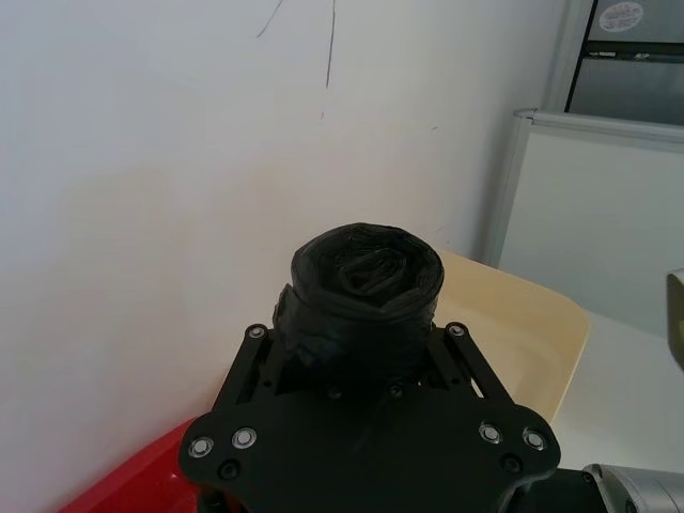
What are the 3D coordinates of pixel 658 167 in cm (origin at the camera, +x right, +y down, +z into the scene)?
(42.1, -12.0, 55.1)

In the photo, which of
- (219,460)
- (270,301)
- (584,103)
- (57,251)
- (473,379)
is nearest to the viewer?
(219,460)

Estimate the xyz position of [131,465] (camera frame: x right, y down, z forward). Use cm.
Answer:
(-15.8, 15.7, 31.5)

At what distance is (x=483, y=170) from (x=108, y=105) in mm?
585

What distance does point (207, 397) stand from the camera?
0.387m

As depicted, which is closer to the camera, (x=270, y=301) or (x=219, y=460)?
(x=219, y=460)

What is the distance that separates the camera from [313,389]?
0.121 metres

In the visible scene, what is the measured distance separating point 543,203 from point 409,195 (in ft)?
0.800

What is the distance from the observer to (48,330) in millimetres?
249

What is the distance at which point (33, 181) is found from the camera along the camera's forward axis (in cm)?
21.7

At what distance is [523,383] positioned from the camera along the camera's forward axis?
48.0cm

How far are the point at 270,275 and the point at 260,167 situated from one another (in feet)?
0.362

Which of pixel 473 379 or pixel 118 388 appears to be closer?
pixel 473 379

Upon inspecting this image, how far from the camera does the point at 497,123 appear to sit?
0.658m

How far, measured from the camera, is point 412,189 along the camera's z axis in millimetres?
543

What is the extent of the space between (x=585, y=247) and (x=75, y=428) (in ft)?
2.198

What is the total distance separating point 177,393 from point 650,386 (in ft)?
2.012

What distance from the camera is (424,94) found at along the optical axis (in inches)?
18.85

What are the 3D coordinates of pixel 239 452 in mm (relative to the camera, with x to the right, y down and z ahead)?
(-25, 47, 102)

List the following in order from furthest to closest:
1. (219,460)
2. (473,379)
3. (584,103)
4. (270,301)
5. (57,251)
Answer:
(584,103) → (270,301) → (57,251) → (473,379) → (219,460)

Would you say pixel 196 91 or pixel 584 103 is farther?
pixel 584 103

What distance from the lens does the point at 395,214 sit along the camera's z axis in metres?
0.536

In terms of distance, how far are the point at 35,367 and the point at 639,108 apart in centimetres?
85.4
